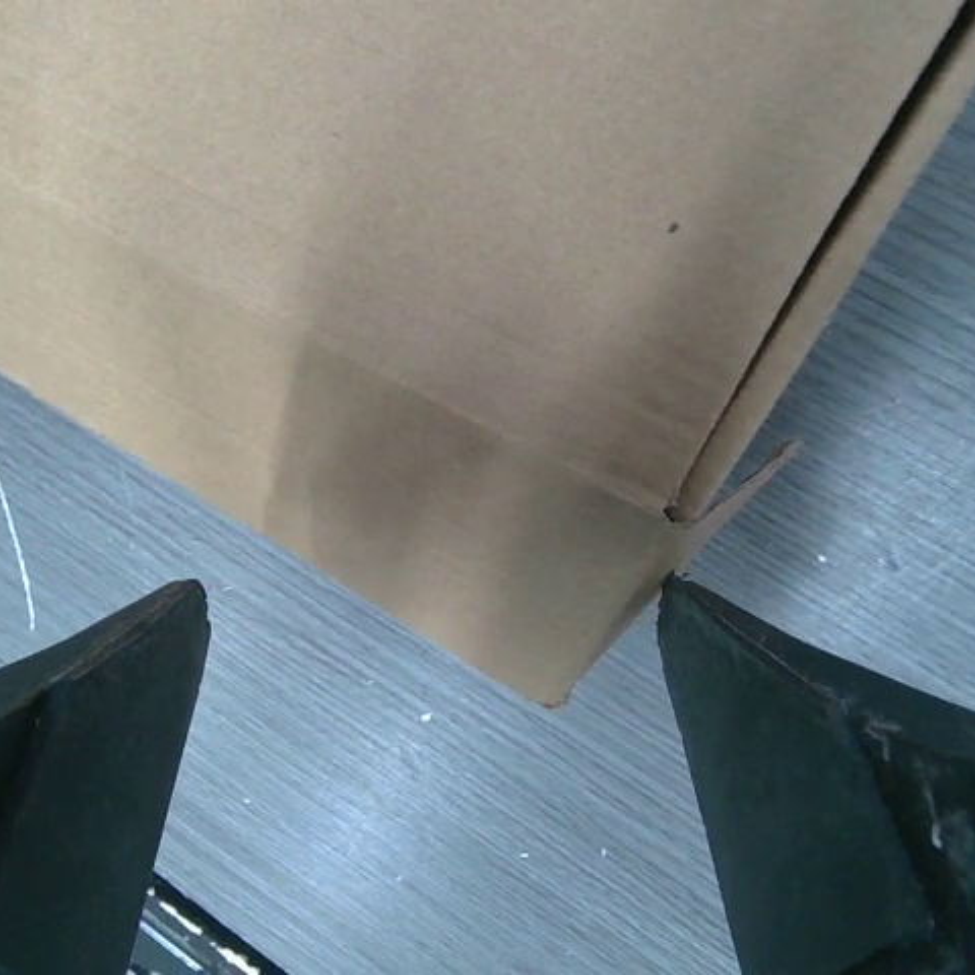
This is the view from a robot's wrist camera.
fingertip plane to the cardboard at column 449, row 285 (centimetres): 2
